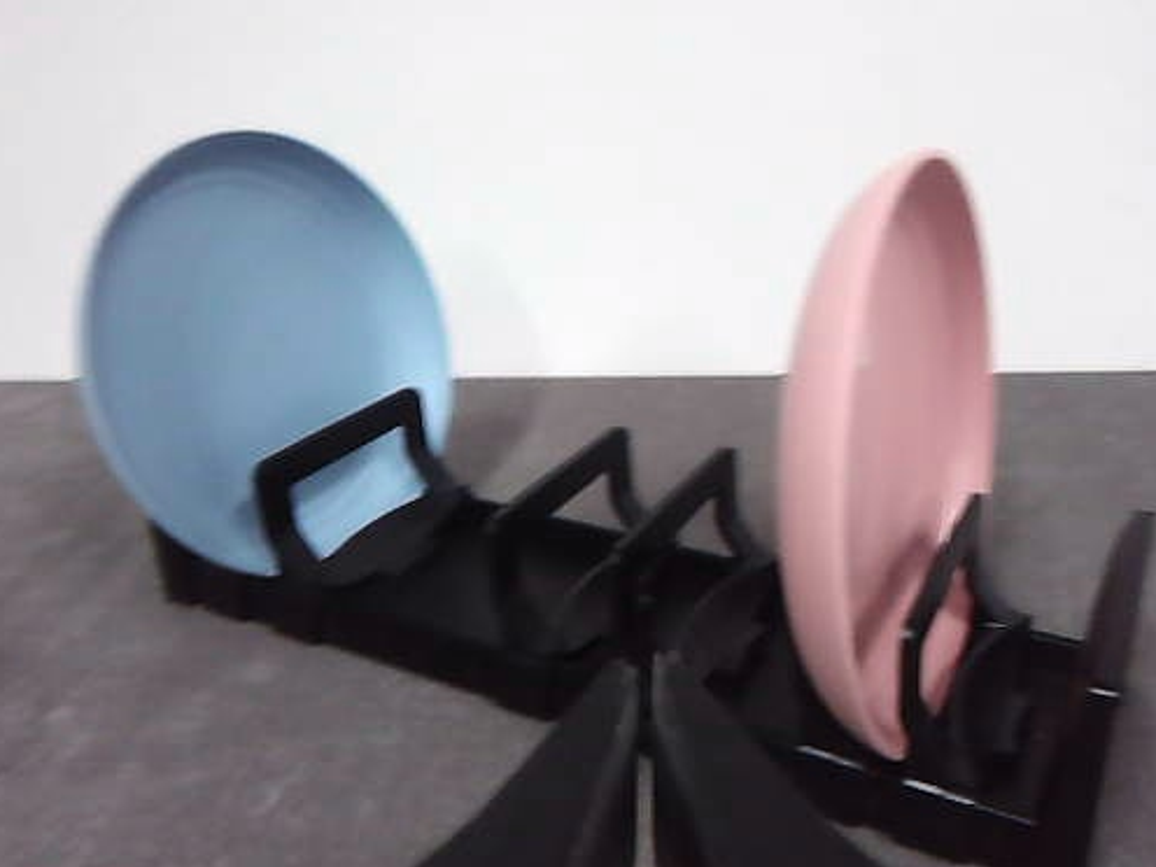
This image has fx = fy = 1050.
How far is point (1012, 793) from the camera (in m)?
0.35
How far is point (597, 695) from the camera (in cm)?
11.4
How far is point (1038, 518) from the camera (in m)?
0.55
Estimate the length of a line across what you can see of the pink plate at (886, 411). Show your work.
Real size ~ 17.7 cm
Edges: (877, 748), (896, 166)
Size in the image = sqrt((896 - 877)**2 + (748 - 166)**2) = 582 px
